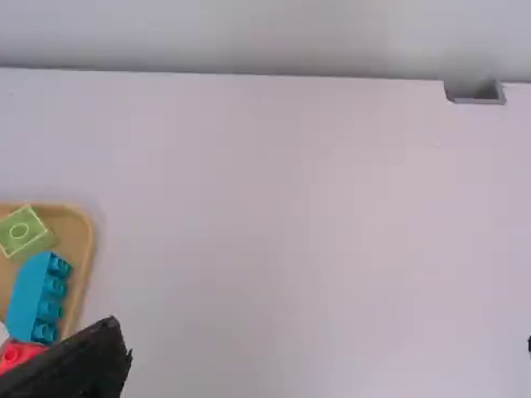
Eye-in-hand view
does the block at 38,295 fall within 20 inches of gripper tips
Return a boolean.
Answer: true
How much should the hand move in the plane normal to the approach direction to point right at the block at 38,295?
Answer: left: 8.0 inches and down: 4.8 inches
